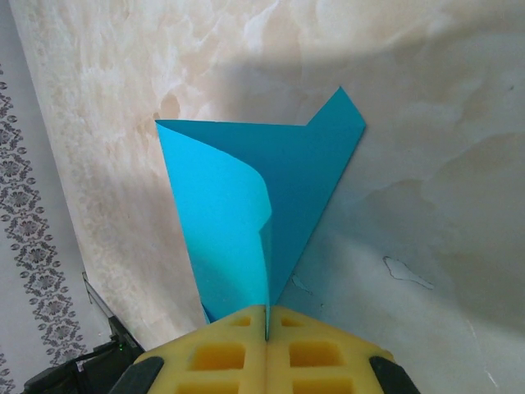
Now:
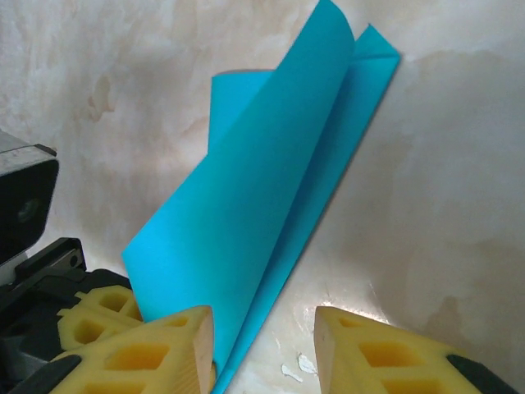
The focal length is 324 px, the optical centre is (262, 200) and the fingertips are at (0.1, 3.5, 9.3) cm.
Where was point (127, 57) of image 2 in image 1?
[200, 79]
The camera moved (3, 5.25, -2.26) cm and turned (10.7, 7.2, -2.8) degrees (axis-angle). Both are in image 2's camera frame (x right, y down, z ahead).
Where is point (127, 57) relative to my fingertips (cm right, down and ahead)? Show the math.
Same point in image 1: (200, 79)
Lens distortion: small
Without the rotation = (200, 79) rotated by (-10.7, -7.2, 2.8) degrees = (165, 138)
Shift in y = 138 − 57 = 81 px
Pixels from centre = 138 − 200 = -62 px
Depth = (focal length × move down − pixels from centre × move ahead) ÷ shift = (324 × 5.25 − (-62) × (-2.26)) ÷ 81 = (1701 − 140.12) ÷ 81 = 1560.88 ÷ 81 = 19.3 cm
Right of the camera = (x − centre x) × depth ÷ focal length = (127 − 262) × 19.3 ÷ 324 = -8.0 cm
Down from the camera = (y − centre y) × depth ÷ focal length = (57 − 200) × 19.3 ÷ 324 = -8.5 cm
From the fingertips = (right, down, depth) − fingertips = (-8.0, -8.5, 19.3) − (0.1, 3.5, 9.3) = (-8.1, -12.0, 10.0) cm
Would the fingertips close on that exact spot? no
